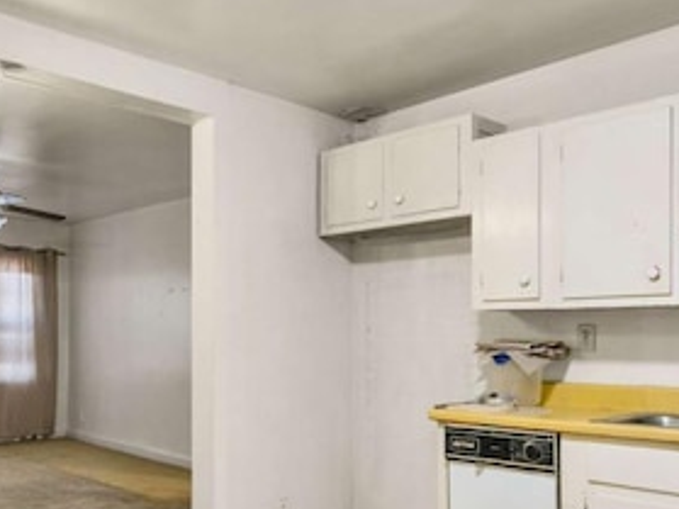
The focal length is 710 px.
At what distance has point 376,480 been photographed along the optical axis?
4.02 meters

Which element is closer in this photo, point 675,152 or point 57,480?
point 675,152

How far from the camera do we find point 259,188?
150 inches

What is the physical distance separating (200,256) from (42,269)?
503 cm

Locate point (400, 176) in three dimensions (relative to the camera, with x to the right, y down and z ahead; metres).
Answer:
(0.28, -0.37, 3.71)

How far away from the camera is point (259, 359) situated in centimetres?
367

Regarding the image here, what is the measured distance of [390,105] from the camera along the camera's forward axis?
4.17m

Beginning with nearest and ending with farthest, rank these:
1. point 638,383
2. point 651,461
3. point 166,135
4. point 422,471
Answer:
point 651,461, point 638,383, point 422,471, point 166,135

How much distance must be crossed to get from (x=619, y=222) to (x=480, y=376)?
1.03 metres

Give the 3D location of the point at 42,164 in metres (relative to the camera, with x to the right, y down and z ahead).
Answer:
(-2.37, -0.72, 5.43)

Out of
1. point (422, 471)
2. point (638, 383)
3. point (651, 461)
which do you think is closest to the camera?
point (651, 461)

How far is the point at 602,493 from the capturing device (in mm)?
2689

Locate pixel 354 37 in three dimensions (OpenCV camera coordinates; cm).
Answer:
(3, -92, 323)

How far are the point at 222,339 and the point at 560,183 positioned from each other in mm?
1672

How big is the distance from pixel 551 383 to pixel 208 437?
1.66m

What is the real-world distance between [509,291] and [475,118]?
84 centimetres

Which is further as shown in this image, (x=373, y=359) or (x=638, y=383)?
(x=373, y=359)

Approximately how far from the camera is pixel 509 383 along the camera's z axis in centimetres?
345

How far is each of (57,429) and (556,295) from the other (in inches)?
263

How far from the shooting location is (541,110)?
3658mm

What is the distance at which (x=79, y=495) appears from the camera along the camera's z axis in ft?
16.7

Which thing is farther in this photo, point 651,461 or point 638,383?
point 638,383

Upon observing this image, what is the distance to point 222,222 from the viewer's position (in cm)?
359
